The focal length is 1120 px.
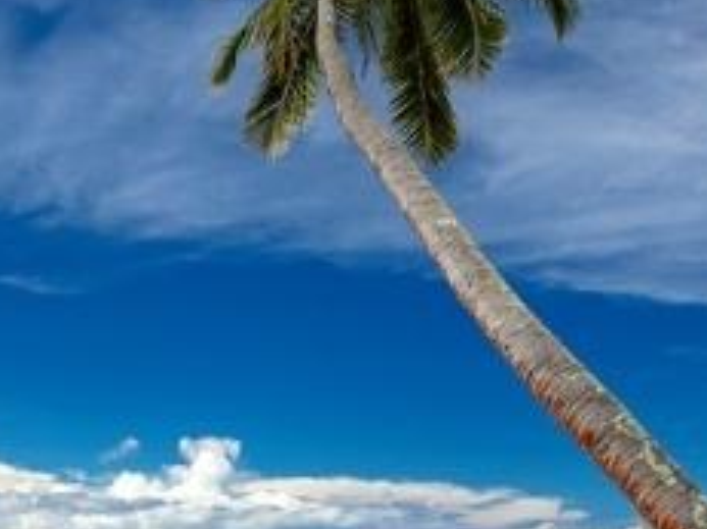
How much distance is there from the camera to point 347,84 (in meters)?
11.3

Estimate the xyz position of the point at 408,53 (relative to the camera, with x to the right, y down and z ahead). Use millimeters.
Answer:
(694, -2734, 14957)

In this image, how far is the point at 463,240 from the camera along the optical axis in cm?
845

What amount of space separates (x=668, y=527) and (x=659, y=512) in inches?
4.0

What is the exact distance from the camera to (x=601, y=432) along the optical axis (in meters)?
6.15

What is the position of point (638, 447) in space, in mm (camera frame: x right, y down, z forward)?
(1499, 976, 5941)

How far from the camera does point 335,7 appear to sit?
13.3 m

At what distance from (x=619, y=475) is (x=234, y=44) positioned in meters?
10.8

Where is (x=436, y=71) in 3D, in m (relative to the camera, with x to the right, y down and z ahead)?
(1.05, -2.49, 14.92)

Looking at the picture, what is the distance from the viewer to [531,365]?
6814mm

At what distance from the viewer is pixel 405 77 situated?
1517 centimetres

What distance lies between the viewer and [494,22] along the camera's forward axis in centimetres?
1532

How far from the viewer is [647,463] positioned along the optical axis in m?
5.83

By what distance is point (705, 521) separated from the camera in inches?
216
